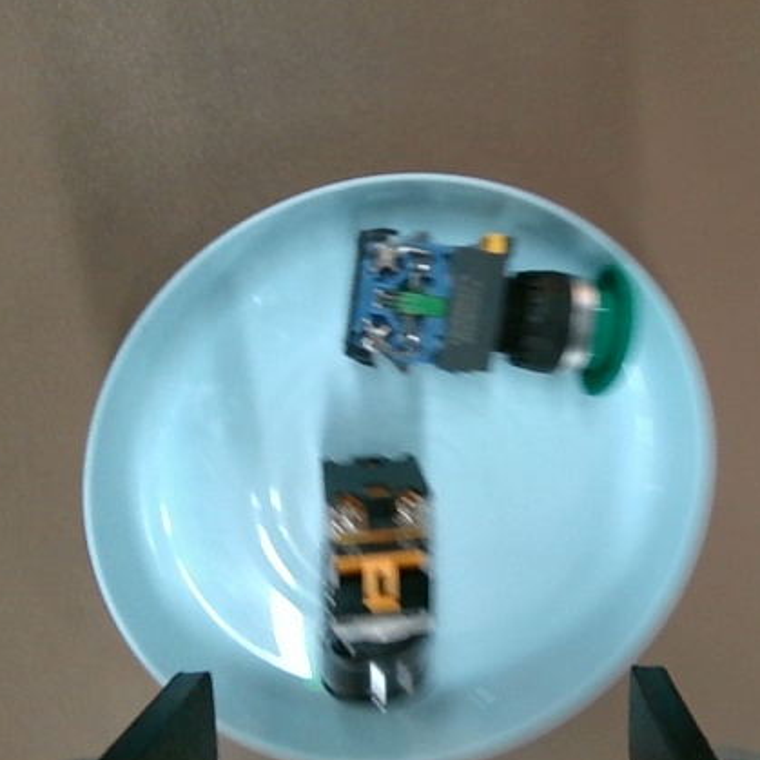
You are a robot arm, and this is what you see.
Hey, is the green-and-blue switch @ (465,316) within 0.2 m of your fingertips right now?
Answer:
yes
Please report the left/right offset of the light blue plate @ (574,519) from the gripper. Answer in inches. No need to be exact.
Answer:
right by 2 in
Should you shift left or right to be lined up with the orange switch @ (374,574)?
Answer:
left
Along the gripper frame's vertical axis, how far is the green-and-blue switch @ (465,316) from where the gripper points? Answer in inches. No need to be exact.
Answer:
up by 3 in
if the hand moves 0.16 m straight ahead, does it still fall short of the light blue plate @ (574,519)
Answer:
no
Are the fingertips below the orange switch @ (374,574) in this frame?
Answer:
yes
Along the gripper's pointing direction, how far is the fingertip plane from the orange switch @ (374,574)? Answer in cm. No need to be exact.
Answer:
3 cm
